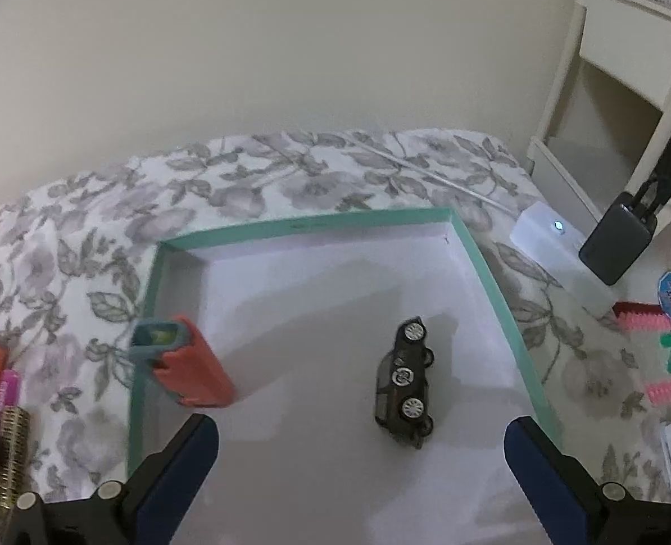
Which is further off, the spot at pixel [198, 104] or the teal-rimmed tray at [488, 280]? Reply in plain English. -> Farther: the spot at pixel [198, 104]
Between the dark toy car at [404, 384] and the teal-rimmed tray at [488, 280], what's the distance? I need it in cm. A rough figure will do. Reply in plain English. -> Estimated: 10cm.
Could you estimate how far the dark toy car at [404, 384] is from the camera? I need it in cm. A rough figure will do. Reply in plain English. -> The camera is 17cm from the dark toy car at [404, 384].
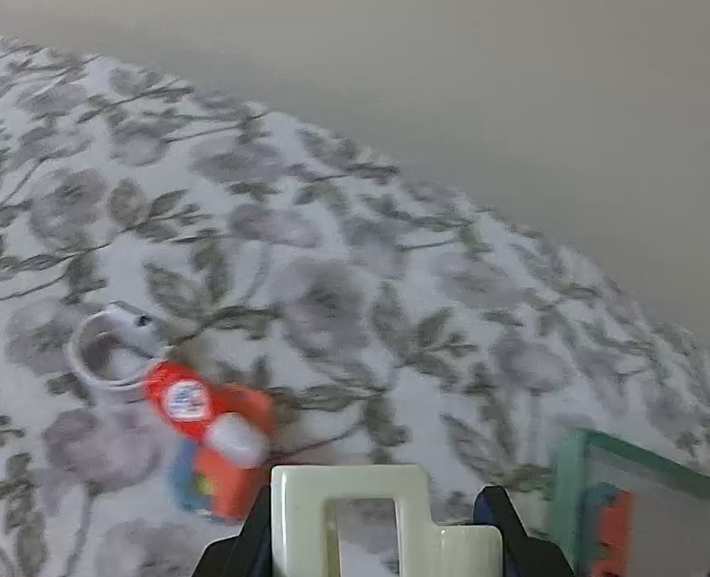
Which is further off, the orange packet at [231, 463] or the spot at pixel [92, 280]? Reply in plain English. -> Farther: the spot at pixel [92, 280]
Between the spot at pixel [257, 82] and the spot at pixel [565, 52], what's the distance? I need it in cm. A rough figure will do. Reply in plain English. -> Estimated: 29cm.
Could you estimate how far the red-and-white bottle at [190, 407] is from the camera? I need it in cm. A rough figure will do. Reply in plain English. -> The camera is 22cm from the red-and-white bottle at [190, 407].
